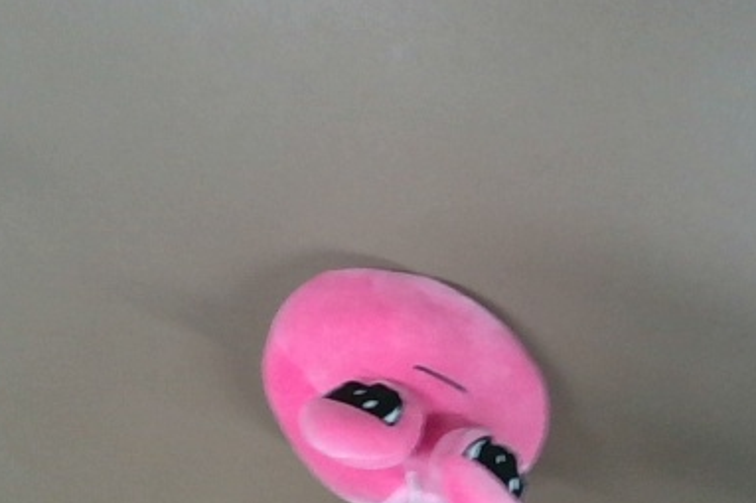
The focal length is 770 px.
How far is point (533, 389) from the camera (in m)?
0.485
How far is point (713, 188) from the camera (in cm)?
49.8
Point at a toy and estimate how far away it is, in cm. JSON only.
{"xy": [407, 395], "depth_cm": 40.9}
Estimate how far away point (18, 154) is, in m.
0.534
